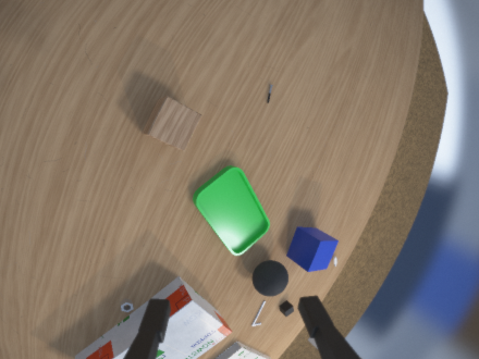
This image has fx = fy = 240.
Comparing the hex key with point 109,31, the fingertips are nearer to point 109,31.
To grasp the block @ 311,248, the jaws have to slide right.
To grasp the box @ 176,348, the jaws have to slide left.
With the gripper as reference, the nut sits to the left.
Looking at the ball and the block @ 286,308, the one closer to the robot's fingers is the ball.
In the eye-in-hand camera, the up/down gap between the gripper's aim and the box @ 176,348 is 7.6 inches down.
